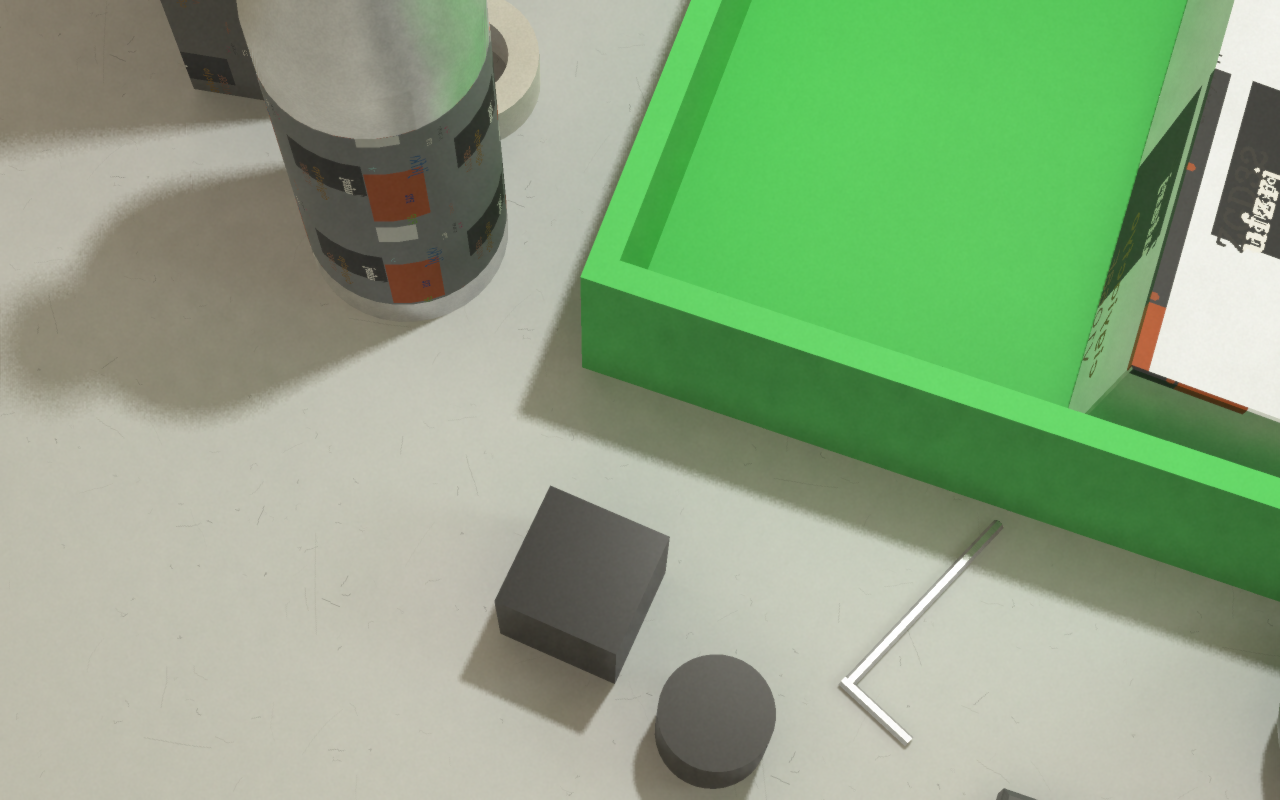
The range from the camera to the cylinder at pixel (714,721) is 60.3 cm.
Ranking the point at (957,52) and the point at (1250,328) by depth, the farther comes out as the point at (957,52).
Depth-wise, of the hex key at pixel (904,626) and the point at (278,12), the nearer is the point at (278,12).
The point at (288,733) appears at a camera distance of 63.0 cm.
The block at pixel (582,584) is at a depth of 60.7 cm.
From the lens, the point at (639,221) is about 62.4 cm away.
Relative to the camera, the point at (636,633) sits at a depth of 63.8 cm.
